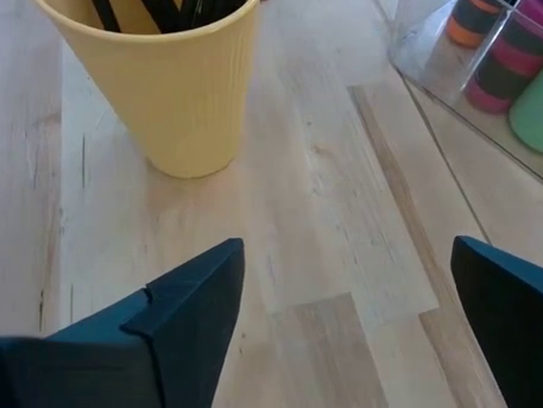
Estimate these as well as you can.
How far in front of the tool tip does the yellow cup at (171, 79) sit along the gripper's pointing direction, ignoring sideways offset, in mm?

50 mm or so.

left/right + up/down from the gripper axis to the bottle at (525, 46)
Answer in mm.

It's 102 mm to the right and 56 mm up.

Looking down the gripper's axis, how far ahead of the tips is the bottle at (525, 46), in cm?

13.2 cm more.

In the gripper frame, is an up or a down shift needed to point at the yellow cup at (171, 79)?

Shift up.

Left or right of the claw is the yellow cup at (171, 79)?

Pretty sure it's left.

